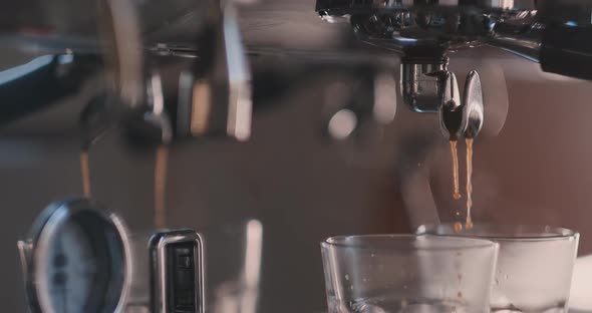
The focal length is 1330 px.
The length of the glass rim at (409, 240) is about 62 mm.
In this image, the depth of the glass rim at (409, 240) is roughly 490 mm.
